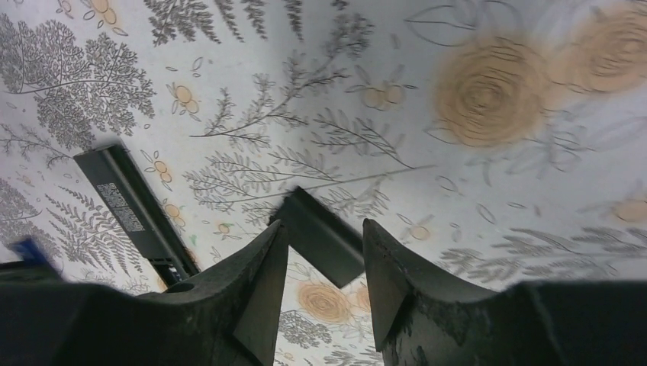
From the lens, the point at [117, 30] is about 17.4 centimeters away.
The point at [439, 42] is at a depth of 12.8 centimeters.
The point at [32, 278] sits 17.8 centimeters from the camera.
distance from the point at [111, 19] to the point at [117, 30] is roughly 0.5 centimeters
